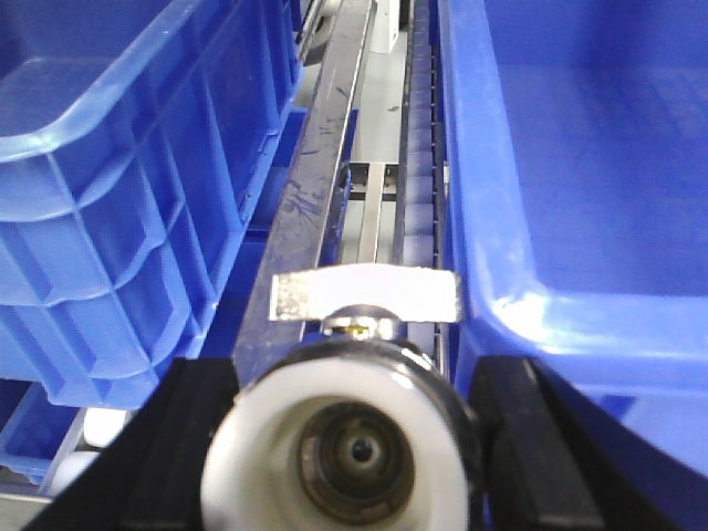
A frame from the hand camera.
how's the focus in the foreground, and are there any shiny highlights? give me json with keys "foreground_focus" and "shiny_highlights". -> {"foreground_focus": "soft", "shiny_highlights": true}
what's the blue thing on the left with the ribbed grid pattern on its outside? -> it's a plastic storage bin.
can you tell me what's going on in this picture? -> a round white-rimmed object with a shiny metal plate behind it sits between dark gripper fingers, in front of metal rails and blue plastic bins.
distance camera the surface at (360, 23)
I need it in inches. -> Close to 24 inches.
